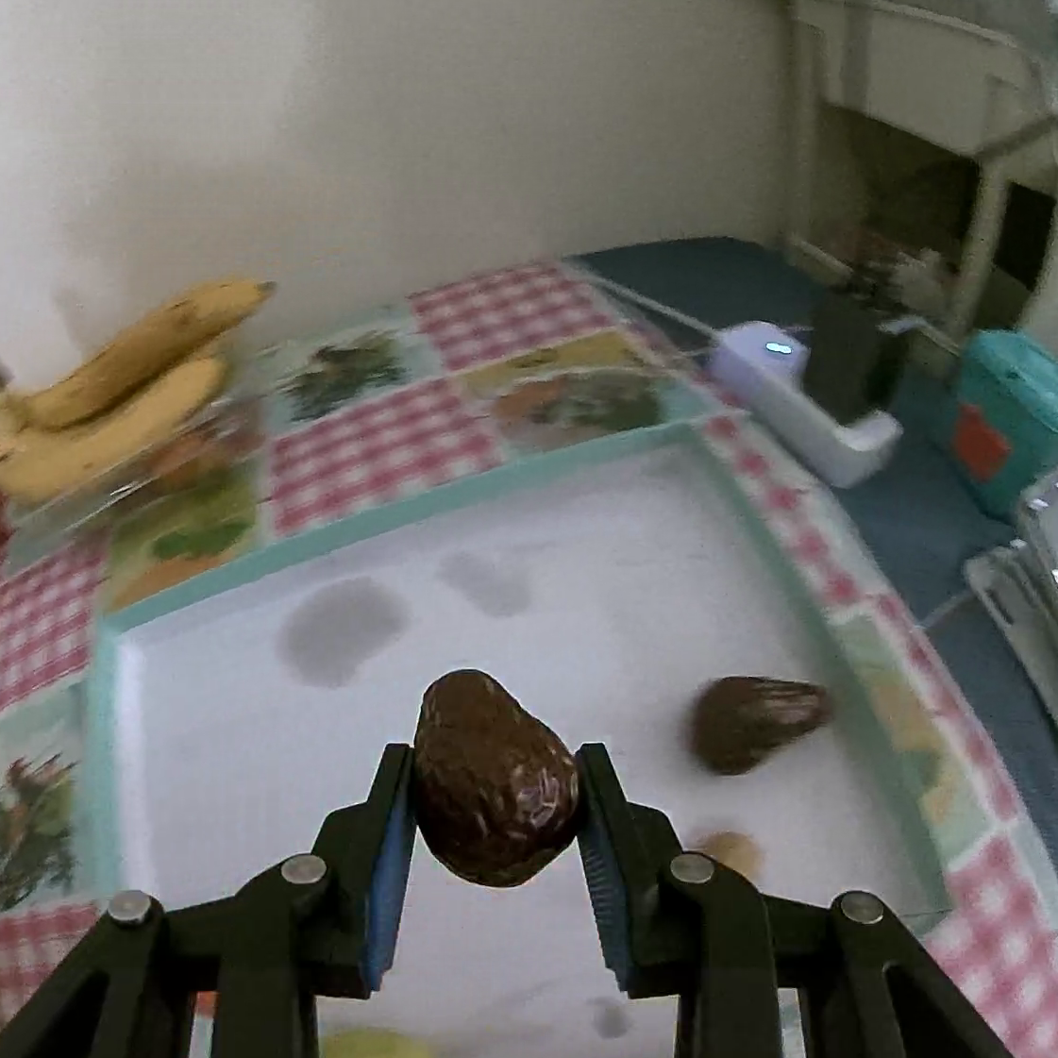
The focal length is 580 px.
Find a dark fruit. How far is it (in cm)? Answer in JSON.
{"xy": [494, 780], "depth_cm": 9.7}
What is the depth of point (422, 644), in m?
0.235
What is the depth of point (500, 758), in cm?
9.9
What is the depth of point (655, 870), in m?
0.077
